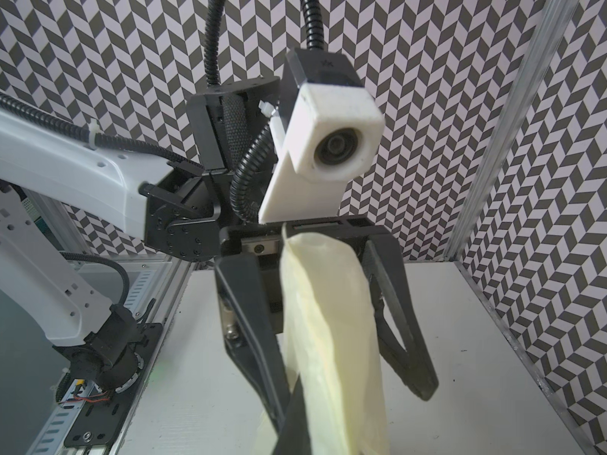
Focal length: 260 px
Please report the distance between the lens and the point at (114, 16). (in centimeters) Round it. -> 45 centimeters
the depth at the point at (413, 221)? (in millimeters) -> 688 millimeters
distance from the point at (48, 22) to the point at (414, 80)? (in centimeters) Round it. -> 65 centimeters
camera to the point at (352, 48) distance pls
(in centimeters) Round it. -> 48 centimeters
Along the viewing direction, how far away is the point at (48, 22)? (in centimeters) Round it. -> 45 centimeters
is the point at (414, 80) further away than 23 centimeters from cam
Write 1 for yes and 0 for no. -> 1
